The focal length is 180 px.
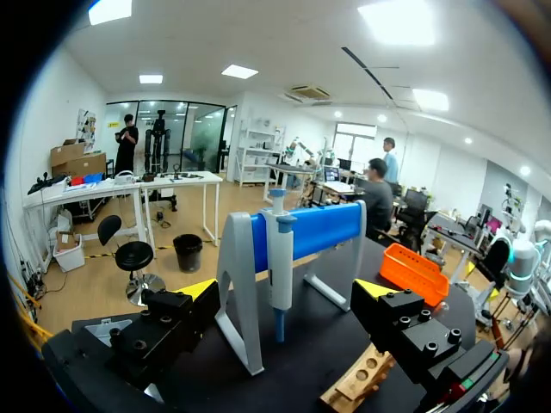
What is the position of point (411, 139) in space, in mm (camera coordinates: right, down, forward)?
(3629, -2179, 4004)

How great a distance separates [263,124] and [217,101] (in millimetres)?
1864

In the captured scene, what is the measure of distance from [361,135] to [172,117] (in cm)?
592.4

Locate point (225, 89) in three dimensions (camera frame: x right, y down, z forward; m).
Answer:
(-1.584, -3.395, 3.899)

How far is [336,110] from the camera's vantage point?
4.35 meters

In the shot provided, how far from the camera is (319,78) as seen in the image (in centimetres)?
265.5

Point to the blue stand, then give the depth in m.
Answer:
[320, 231], 0.277 m

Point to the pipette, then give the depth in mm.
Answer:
(281, 259), 195 mm

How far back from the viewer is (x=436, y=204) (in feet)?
12.10

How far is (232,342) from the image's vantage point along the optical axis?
27.4 centimetres

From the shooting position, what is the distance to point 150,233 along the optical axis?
1.35m

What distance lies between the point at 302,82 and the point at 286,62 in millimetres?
887

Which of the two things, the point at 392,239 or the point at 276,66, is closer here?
the point at 392,239

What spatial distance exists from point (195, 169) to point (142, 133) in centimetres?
212.5

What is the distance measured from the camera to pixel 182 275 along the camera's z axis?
1378 mm

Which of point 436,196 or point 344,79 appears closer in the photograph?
point 344,79

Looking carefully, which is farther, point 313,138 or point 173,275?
point 313,138

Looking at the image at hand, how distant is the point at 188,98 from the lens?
12.995 feet

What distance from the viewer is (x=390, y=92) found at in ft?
7.62
